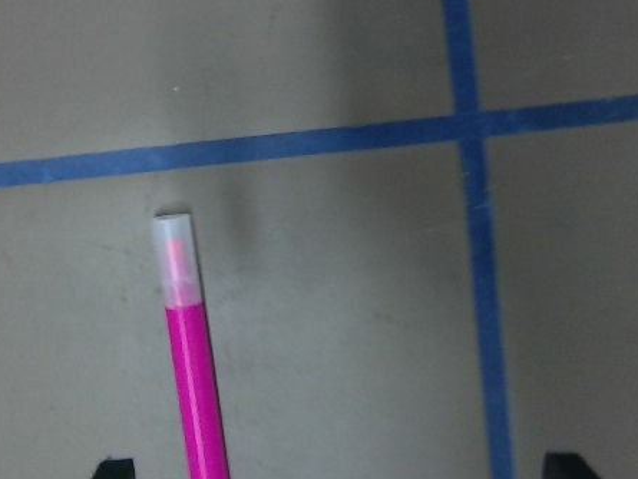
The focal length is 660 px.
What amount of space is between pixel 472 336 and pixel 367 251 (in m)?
0.055

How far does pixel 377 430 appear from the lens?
281 millimetres

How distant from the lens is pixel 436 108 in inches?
10.24

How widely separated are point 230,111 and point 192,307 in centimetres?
7.9

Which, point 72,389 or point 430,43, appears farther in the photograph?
point 72,389

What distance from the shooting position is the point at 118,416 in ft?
0.913

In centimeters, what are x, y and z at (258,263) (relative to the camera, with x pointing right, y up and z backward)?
(-2.4, -1.0, -26.9)

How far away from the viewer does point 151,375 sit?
0.276 m

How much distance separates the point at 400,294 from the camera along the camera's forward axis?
0.272 meters

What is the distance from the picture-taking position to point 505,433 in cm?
28.2

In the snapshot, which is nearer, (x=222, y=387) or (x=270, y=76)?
(x=270, y=76)

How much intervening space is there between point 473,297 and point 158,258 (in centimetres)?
12.8

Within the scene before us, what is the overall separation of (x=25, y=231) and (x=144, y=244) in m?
0.049

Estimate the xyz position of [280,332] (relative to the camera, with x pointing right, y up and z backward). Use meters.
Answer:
(-0.016, -0.038, -0.274)

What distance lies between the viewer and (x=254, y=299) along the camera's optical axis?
0.271 m

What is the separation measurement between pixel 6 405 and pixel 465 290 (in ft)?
0.650

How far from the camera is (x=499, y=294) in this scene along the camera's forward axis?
0.893 ft

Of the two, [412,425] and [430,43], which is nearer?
[430,43]

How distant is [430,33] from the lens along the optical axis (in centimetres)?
25.6

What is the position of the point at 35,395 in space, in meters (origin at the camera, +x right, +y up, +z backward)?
(-0.120, -0.066, -0.277)

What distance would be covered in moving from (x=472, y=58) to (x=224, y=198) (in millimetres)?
110
